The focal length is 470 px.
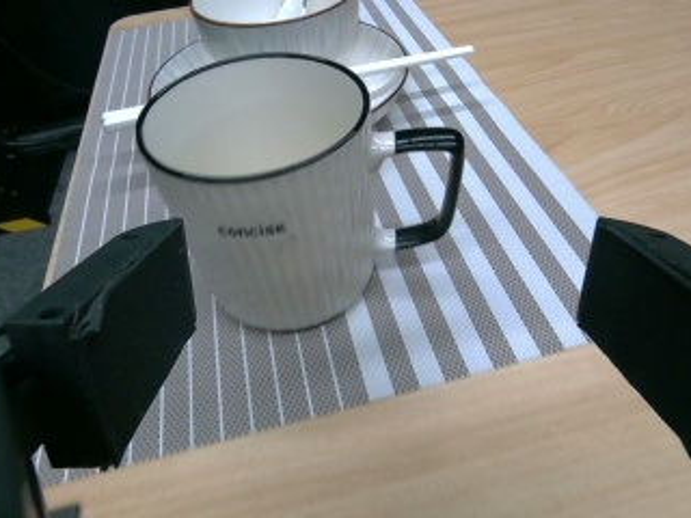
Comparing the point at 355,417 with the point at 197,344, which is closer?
the point at 355,417

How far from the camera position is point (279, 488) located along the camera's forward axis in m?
0.18

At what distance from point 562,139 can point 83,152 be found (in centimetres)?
33.2

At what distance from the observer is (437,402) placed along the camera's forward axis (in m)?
0.20

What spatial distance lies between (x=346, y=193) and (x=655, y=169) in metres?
0.21

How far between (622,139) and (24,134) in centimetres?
161.5

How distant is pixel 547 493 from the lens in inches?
6.64

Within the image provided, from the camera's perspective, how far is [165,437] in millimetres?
197

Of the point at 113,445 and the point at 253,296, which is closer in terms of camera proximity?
the point at 113,445

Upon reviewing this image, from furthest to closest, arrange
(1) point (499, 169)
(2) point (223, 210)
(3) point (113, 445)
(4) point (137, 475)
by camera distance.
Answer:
(1) point (499, 169) → (4) point (137, 475) → (2) point (223, 210) → (3) point (113, 445)

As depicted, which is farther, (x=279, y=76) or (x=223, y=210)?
(x=279, y=76)

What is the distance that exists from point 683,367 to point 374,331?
15.6 centimetres

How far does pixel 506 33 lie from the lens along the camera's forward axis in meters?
0.40

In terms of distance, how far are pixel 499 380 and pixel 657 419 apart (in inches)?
2.44

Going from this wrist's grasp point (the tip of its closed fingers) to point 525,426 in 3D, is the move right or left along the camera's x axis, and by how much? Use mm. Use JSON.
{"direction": "right", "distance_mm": 64}

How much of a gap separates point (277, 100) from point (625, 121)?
0.24 meters

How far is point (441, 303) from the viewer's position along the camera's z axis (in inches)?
8.91

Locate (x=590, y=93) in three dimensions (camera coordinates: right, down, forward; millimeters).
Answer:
(177, -119, 330)

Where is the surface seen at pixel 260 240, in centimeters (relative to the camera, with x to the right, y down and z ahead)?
(-3.2, -0.7, 17.7)

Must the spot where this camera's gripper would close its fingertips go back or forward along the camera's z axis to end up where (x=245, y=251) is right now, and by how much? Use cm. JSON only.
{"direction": "forward", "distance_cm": 7.4}

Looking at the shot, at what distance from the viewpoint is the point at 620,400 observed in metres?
0.19

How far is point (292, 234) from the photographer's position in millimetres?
177

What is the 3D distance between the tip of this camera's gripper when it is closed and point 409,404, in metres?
0.11

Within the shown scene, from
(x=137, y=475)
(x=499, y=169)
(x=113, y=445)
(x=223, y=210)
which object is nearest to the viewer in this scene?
(x=113, y=445)

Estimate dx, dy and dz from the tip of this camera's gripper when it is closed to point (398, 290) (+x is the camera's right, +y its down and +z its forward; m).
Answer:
(0.018, 0.020, 0.126)

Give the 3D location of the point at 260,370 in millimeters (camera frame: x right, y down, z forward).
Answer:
(-38, 50, 213)

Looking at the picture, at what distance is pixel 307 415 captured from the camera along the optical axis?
19.7 cm
